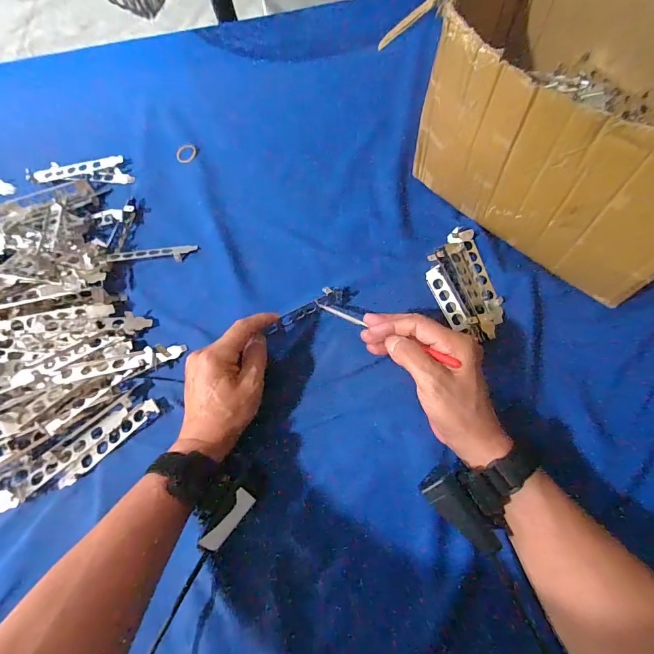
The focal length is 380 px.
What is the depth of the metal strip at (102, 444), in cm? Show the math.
Edge pixels: (57, 482), (156, 402)
Actual span: about 13.1 cm
Apparent span = sqrt((156 - 57)^2 + (482 - 402)^2) = 127 px
Distance from the camera = focal length * actual span / apparent span = 380 * 13.1 / 127 = 39.2 cm
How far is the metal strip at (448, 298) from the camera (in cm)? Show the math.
Edge pixels: (430, 268), (465, 331)
Actual span: about 8.2 cm
Apparent span = sqrt((465 - 430)^2 + (331 - 268)^2) = 72 px
Distance from the camera = focal length * actual span / apparent span = 380 * 8.2 / 72 = 43.3 cm
